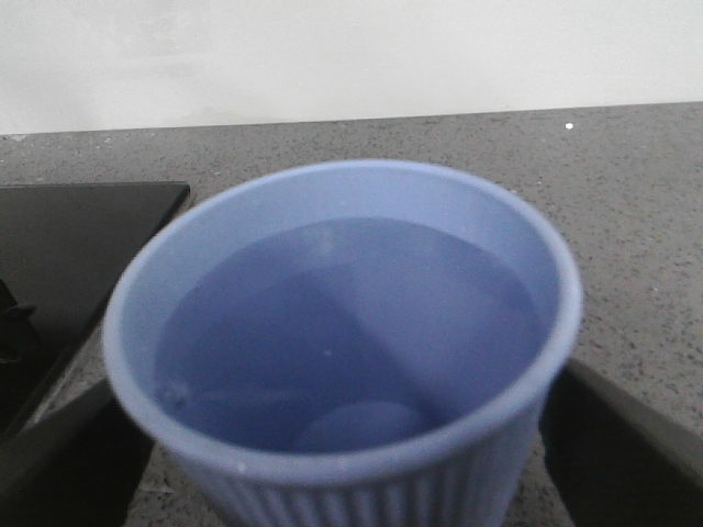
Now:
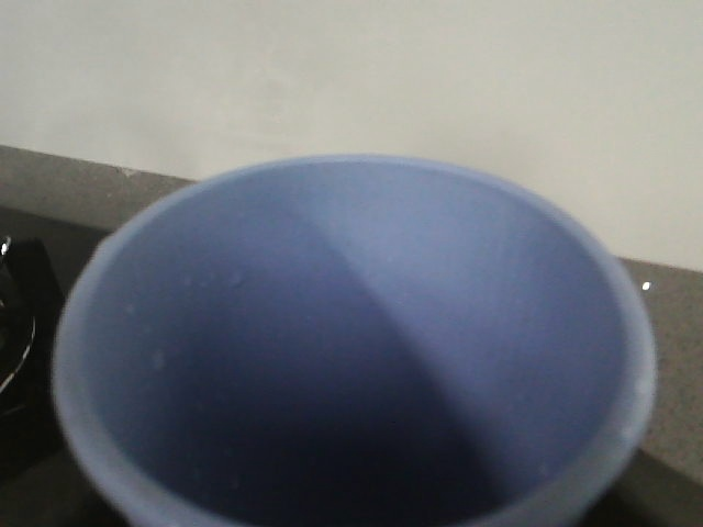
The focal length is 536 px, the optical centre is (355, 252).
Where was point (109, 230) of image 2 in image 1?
[11, 187]
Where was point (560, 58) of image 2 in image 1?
out of view
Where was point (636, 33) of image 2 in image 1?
out of view
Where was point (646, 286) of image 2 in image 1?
[569, 126]
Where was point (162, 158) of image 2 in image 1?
[53, 114]
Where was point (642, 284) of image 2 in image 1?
[565, 125]
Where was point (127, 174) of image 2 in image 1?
[18, 138]
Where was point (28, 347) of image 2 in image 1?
out of view
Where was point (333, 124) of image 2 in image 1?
[233, 34]
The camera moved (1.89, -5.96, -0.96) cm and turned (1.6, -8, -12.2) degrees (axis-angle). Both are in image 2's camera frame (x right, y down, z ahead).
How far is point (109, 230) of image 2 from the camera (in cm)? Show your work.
In image 1: (11, 187)
Lens distortion: small
Without the rotation = (11, 187) rotated by (-1.6, 8, 12.2) degrees = (127, 148)
Disparity in y = 148 - 230 = -82 px
Pixels from centre = 148 - 252 = -104 px
Depth = (focal length * move down - pixels from centre * move ahead) / disparity = (536 * (-5.96) - (-104) * (-0.96)) / (-82) = (-3194.56 - 99.84) / (-82) = -3294.4 / (-82) = 40.2 cm
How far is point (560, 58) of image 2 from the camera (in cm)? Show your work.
In image 1: out of view, so can't triangulate
Depth by eye ~ 35.1 cm
